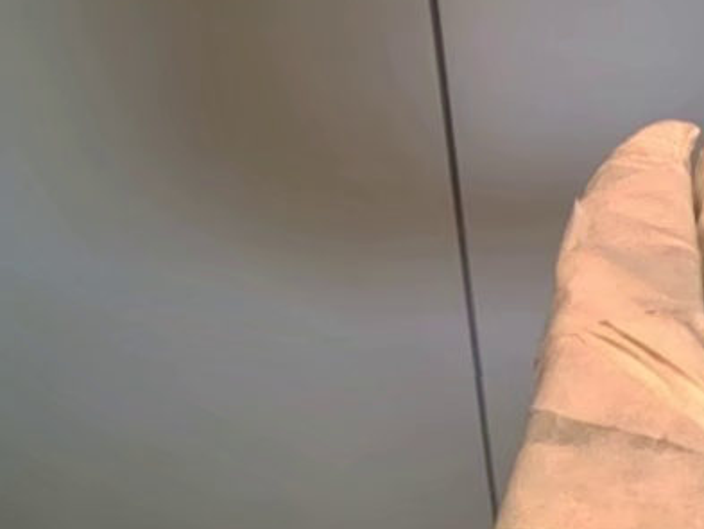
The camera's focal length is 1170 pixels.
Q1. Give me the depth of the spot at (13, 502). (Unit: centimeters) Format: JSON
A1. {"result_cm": 101}

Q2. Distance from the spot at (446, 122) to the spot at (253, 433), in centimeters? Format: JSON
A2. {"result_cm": 34}

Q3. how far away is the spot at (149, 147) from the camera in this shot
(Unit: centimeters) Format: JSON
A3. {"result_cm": 69}

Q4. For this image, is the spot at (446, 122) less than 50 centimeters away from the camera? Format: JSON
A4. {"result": false}

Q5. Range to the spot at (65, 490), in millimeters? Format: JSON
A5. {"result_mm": 988}

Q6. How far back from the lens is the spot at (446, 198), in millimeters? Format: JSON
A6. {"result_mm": 694}

